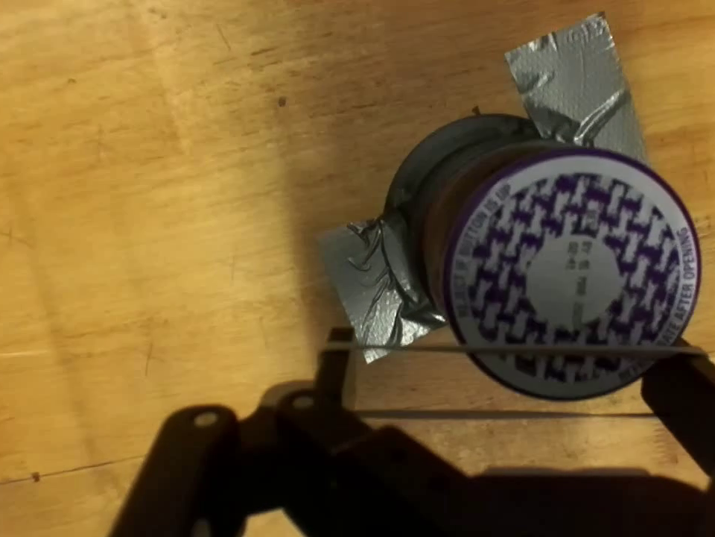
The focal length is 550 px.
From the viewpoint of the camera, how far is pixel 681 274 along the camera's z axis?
5.24 inches

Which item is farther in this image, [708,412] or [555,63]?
[555,63]

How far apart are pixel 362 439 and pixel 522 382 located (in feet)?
0.210

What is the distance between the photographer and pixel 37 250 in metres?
0.287

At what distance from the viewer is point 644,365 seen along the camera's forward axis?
0.139 m

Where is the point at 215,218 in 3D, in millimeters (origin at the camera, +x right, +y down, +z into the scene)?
(-70, -25, 277)

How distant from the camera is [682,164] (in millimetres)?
254

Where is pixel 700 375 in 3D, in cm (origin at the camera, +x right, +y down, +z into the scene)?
(8.2, 2.6, 12.5)

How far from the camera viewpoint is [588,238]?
13.4 centimetres

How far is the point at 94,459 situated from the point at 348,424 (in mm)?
255

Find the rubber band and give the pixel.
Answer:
[515, 348]

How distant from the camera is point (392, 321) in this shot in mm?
280

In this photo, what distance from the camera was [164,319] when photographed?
0.949 ft

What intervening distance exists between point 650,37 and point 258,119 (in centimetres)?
18.8

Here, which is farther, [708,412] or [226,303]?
[226,303]

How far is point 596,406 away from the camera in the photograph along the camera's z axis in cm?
28.2

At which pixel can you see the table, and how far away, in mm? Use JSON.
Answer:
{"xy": [144, 186], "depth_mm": 277}

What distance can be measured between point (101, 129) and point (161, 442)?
0.703 feet
